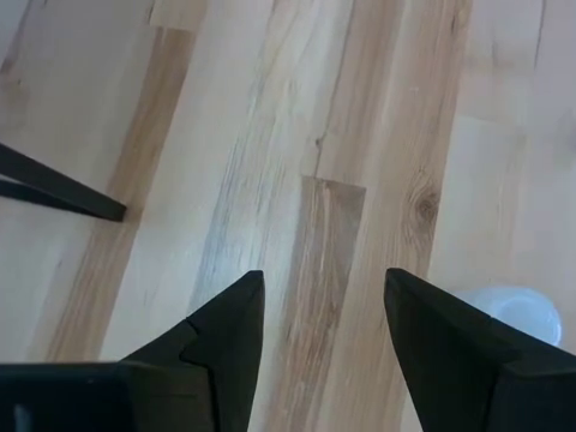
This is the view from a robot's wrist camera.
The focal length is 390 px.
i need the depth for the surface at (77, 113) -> ~260 mm
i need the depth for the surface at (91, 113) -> ~259 mm
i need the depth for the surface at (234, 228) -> ~237 mm
